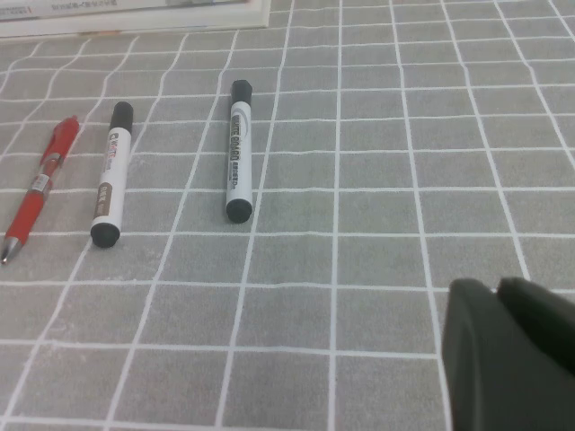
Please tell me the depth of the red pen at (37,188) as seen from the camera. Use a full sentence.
The camera is separated from the red pen at (37,188) by 34.6 cm.
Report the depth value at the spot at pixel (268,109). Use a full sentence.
The spot at pixel (268,109) is at a depth of 40.5 cm.
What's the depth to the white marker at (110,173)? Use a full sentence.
Seen from the camera, the white marker at (110,173) lies at a depth of 34.2 cm.
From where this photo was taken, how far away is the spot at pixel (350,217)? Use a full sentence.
The range from the camera to the spot at pixel (350,217) is 31.3 cm.
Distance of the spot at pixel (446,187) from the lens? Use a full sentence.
The distance from the camera to the spot at pixel (446,187) comes out to 32.5 cm.
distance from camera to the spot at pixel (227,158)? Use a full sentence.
The depth of the spot at pixel (227,158) is 36.5 cm.
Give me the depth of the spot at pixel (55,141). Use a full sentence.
Looking through the camera, the spot at pixel (55,141) is about 38.8 cm away.
